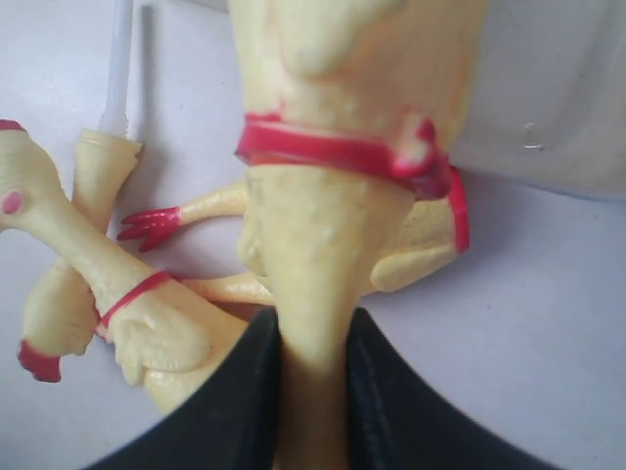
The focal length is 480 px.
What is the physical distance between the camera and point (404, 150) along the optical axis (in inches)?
3.63

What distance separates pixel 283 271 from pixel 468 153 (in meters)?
0.223

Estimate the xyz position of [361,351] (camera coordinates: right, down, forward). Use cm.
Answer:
(1.0, 2.6, 9.3)

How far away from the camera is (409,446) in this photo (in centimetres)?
6.3

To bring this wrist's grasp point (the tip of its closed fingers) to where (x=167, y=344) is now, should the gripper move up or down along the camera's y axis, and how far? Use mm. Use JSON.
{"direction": "down", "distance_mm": 37}

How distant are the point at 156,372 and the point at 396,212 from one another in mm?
210

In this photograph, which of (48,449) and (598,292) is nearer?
(598,292)

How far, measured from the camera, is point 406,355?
30.5cm

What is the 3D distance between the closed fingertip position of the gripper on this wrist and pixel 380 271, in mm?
146

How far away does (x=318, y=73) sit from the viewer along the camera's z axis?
0.084 metres

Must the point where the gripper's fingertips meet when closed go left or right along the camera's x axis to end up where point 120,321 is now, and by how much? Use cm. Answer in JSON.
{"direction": "left", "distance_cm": 10.9}

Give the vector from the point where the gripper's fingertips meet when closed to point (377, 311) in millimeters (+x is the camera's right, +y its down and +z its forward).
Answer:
(40, 29, 188)

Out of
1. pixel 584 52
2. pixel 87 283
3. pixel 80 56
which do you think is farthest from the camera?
pixel 80 56

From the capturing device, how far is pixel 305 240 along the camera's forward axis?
92 millimetres

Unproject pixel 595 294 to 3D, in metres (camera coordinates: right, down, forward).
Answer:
(0.162, 0.046, 0.277)

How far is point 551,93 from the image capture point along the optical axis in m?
0.278

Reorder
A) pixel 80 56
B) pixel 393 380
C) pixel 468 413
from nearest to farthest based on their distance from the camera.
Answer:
pixel 393 380
pixel 468 413
pixel 80 56

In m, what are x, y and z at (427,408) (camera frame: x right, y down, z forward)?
(0.018, 0.029, 0.073)

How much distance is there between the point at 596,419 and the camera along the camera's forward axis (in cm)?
28.0

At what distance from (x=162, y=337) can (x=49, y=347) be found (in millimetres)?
101

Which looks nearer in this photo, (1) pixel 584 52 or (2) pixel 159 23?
(1) pixel 584 52

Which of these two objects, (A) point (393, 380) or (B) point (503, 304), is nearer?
(A) point (393, 380)

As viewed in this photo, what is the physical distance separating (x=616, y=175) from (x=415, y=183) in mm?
233

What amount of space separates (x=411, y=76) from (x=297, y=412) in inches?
2.70

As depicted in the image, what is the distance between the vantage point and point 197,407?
0.076 m

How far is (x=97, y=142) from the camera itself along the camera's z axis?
313 mm

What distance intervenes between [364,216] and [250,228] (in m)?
0.164
